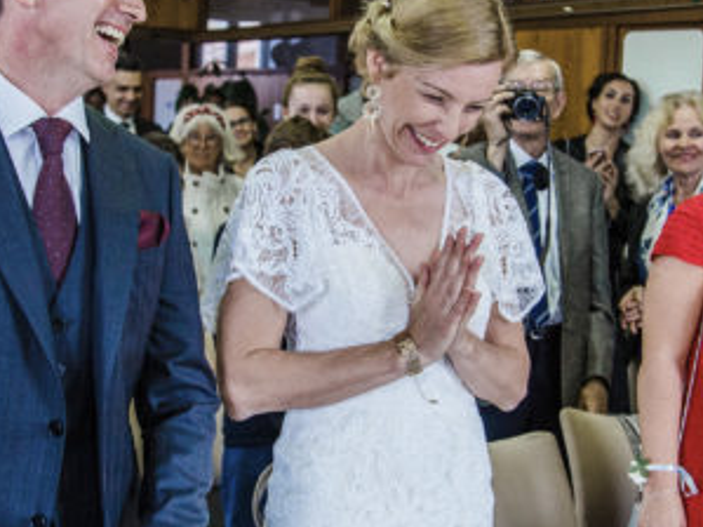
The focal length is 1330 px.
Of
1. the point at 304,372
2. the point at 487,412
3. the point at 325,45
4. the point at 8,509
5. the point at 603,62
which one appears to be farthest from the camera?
the point at 325,45

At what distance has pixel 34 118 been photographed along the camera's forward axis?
1.68 meters

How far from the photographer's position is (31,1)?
1643mm

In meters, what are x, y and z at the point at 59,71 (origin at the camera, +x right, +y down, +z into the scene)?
(-0.35, -0.23, 1.66)

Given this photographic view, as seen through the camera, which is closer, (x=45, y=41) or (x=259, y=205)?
(x=45, y=41)

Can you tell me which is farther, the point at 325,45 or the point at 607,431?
the point at 325,45

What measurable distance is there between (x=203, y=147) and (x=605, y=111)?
1.74 meters

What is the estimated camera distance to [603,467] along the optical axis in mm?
2649

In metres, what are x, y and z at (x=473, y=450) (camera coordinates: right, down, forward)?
(0.19, 0.30, 2.09)

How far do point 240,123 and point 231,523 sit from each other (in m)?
3.32

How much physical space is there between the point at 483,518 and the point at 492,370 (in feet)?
0.78

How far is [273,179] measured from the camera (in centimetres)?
209

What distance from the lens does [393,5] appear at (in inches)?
80.6

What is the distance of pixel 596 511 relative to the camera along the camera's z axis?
103 inches

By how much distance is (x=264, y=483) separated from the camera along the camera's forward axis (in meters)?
2.32

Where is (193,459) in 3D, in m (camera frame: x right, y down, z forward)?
(-0.21, 0.26, 1.79)

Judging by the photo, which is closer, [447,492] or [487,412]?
[447,492]

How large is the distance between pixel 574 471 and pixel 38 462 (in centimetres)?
130

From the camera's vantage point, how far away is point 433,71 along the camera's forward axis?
1.98m

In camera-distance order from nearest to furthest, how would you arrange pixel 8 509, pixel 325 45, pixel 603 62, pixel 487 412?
pixel 8 509 → pixel 487 412 → pixel 603 62 → pixel 325 45

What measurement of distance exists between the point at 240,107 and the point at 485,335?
14.4 ft

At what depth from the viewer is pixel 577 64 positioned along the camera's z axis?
6.74m

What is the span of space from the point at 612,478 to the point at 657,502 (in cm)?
27
